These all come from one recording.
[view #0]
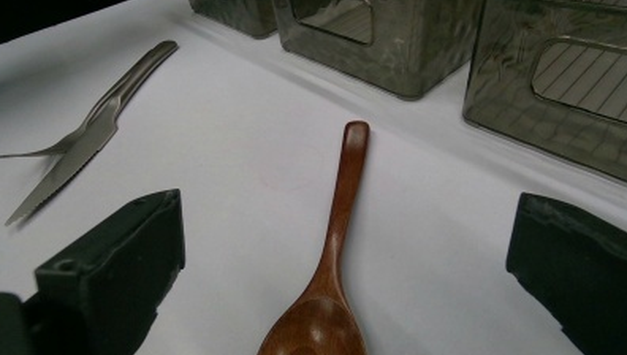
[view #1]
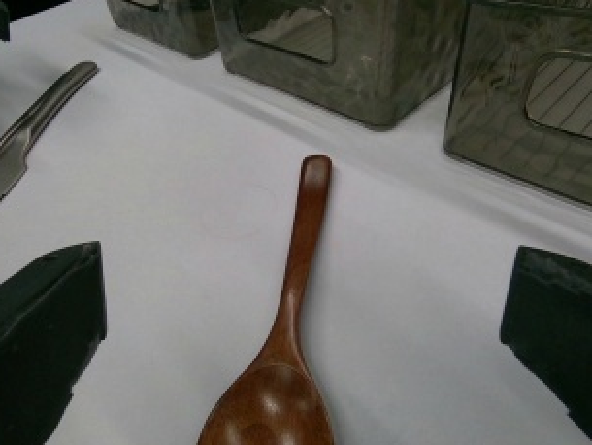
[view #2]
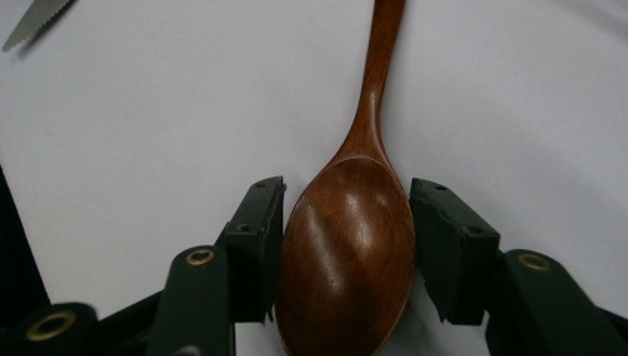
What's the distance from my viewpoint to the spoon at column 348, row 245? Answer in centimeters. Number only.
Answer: 8.1
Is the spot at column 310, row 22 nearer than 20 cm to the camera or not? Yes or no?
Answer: yes
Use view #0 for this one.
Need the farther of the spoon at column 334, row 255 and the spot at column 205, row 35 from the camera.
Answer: spot at column 205, row 35
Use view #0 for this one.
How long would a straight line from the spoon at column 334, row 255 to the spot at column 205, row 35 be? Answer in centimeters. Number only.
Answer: 31.2
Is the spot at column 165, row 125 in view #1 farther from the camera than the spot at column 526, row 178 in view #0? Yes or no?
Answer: yes
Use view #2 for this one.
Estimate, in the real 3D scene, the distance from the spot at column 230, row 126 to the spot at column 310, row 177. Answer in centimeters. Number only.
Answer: 4.2
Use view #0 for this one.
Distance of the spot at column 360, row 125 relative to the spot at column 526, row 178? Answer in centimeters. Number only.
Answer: 9.3
